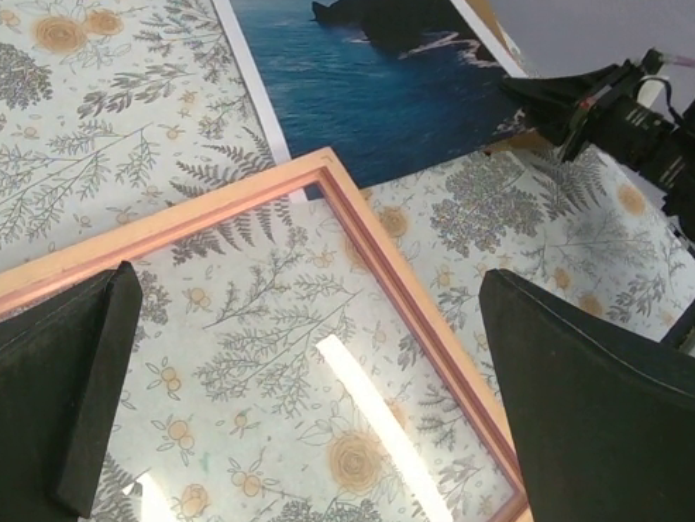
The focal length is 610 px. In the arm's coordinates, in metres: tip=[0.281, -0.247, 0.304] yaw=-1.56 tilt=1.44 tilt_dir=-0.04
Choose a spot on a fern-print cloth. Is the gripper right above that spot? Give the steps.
Fern-print cloth: at (9, 51)
Going straight down, the gripper lands at: (137, 456)
Gap right in the picture ≈ -0.148 m
Gap up in the picture ≈ 0.290 m
Picture right, in the arm's axes = (cos(yaw), sin(yaw)) = (cos(-1.56), sin(-1.56)) = (0.011, -1.000)
Picture up, in the arm's axes = (-sin(yaw), cos(yaw)) = (1.000, 0.011)
Move = gap right × picture right + gap up × picture up = -0.148 × (0.011, -1.000) + 0.290 × (1.000, 0.011) = (0.288, 0.151) m
New position = tip + move = (0.281, -0.247) + (0.288, 0.151) = (0.569, -0.096) m
Distance to move = √(0.288² + 0.151²) = 0.325 m
Lined up (within 0.02 m)? 0.325 ≥ 0.02, so no
